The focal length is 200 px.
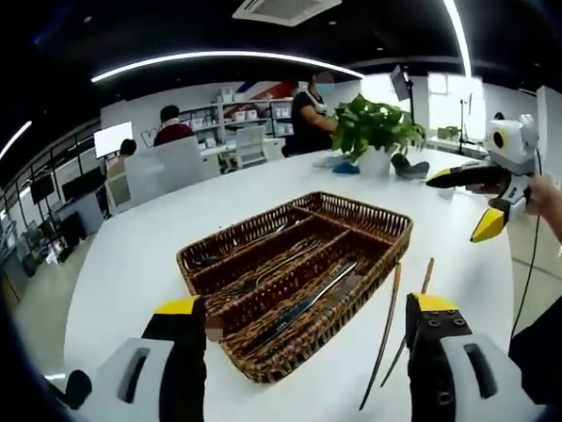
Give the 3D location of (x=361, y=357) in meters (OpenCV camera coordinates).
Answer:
(0.083, 0.159, 0.159)

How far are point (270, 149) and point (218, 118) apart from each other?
1.939 metres

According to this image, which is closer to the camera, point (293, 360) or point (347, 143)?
point (293, 360)

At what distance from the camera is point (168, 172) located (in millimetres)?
921

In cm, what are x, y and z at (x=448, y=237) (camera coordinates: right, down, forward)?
(34.7, 5.6, 30.3)

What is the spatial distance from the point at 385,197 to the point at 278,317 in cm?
46.4

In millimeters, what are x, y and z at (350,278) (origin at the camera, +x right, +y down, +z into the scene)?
(100, 98, 264)

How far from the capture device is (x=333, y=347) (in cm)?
18.0

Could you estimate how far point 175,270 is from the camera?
1.113 feet

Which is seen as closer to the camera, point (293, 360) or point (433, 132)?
point (293, 360)

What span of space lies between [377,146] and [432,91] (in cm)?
475.3

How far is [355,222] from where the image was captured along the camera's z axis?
40.3 cm

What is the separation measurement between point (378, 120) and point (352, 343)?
0.632 m

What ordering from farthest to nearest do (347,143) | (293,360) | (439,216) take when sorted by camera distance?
(347,143) → (439,216) → (293,360)

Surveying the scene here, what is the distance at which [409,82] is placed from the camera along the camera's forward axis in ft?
4.424

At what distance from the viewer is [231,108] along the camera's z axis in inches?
153.78

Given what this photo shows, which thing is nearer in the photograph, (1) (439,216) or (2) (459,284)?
(2) (459,284)

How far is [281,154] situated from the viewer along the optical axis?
292.1 cm

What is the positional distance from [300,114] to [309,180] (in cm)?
91.5

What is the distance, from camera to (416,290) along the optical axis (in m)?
0.220

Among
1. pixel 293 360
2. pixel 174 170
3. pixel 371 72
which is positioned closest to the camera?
pixel 293 360

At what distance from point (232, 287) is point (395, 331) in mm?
235

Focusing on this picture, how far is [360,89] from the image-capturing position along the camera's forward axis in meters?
4.309
